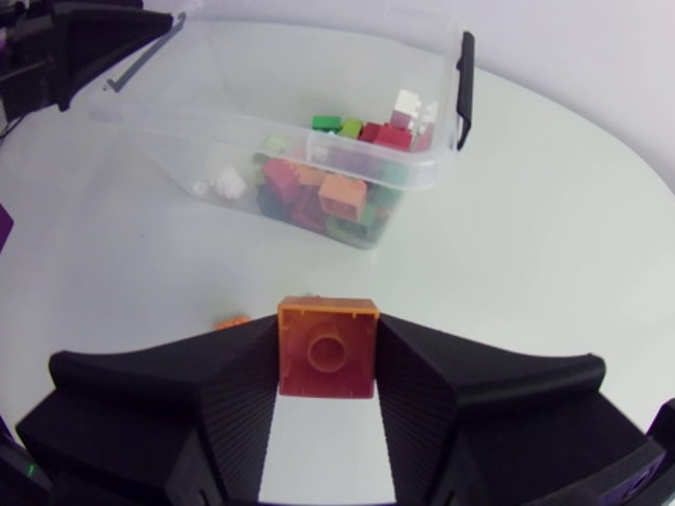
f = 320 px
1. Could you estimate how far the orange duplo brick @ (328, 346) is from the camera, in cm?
About 9.3 cm.
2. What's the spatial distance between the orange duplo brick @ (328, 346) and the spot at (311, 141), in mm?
Roughly 100 mm.
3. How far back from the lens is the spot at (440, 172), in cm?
The depth is 14.9 cm.
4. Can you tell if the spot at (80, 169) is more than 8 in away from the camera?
Yep
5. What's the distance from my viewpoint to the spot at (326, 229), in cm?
Estimated at 29.9 cm.
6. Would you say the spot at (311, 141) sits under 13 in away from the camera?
Yep
